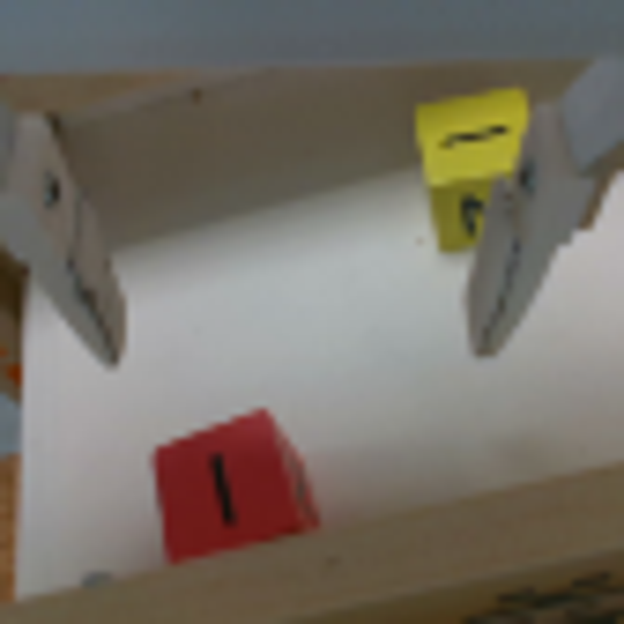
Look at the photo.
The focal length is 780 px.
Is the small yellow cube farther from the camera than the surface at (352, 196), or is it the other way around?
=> Looks like the surface at (352, 196).
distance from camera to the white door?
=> This photo doesn't show any white door.
